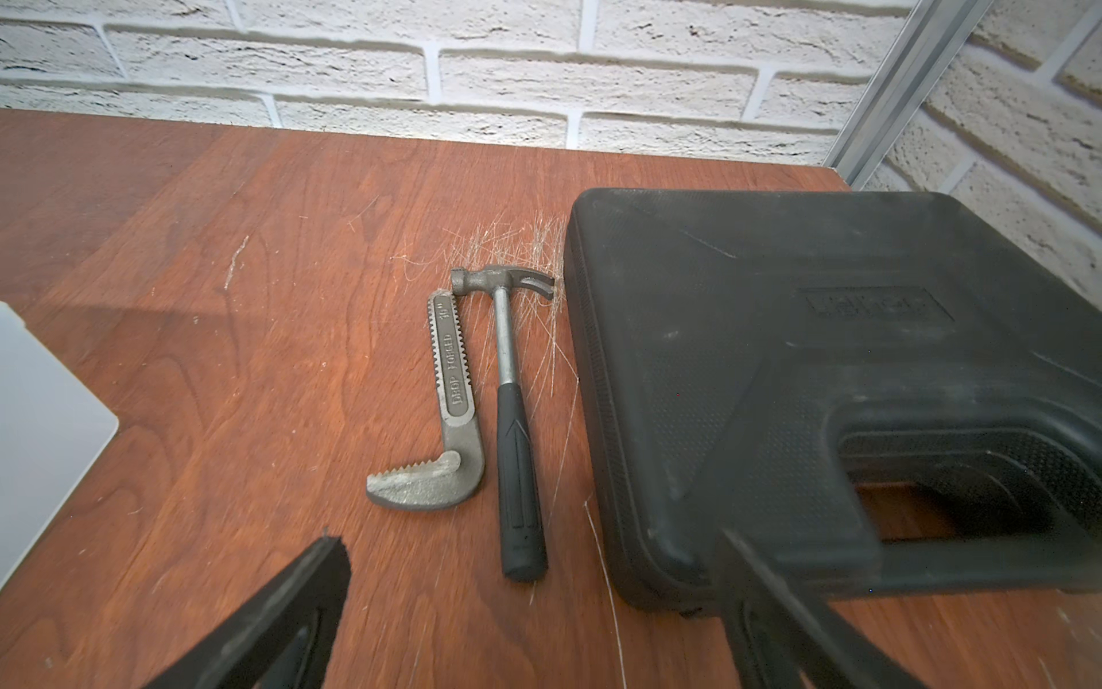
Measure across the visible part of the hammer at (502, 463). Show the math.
Physical size ≈ 15.3 cm
Opposite edges: (502, 266), (502, 570)
Size in pixels = 570 - 266 = 304 px
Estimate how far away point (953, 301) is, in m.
0.172
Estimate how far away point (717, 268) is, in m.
0.179
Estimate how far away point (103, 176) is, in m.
0.333
